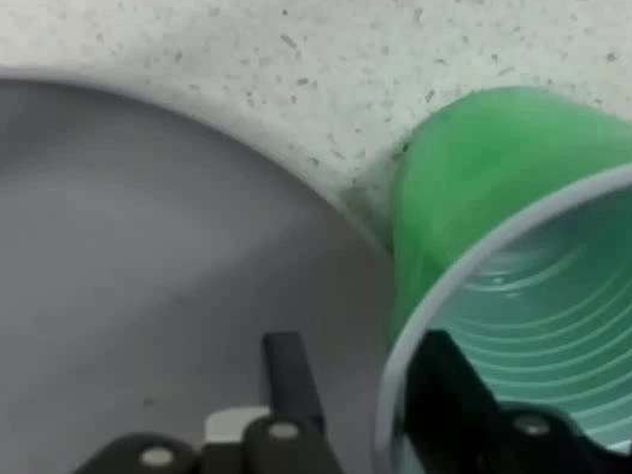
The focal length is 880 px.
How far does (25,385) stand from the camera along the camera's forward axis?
267 millimetres

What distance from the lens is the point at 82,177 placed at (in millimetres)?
244

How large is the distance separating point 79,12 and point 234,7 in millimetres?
41

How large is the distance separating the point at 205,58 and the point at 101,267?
68 mm

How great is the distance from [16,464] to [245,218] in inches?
4.54

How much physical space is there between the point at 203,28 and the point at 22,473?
15.6 centimetres

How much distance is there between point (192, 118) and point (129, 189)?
0.091ft

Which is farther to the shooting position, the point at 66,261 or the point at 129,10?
the point at 66,261

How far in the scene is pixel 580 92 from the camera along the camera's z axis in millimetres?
248

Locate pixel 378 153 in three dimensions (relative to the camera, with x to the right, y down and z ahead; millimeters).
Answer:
(16, -23, 250)

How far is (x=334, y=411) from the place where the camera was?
27.6 centimetres

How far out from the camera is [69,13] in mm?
228

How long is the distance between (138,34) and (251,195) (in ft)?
0.175

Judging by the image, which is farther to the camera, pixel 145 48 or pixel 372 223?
pixel 372 223

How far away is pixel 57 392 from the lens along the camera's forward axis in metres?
0.268

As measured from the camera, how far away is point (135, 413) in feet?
0.895

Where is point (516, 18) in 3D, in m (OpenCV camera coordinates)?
(0.050, -0.056, 0.239)

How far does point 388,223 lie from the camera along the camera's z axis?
0.257 m

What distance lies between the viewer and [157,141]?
0.241 m

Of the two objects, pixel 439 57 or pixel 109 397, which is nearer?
pixel 439 57

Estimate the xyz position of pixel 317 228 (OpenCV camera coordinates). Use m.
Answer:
(0.000, -0.002, 0.253)
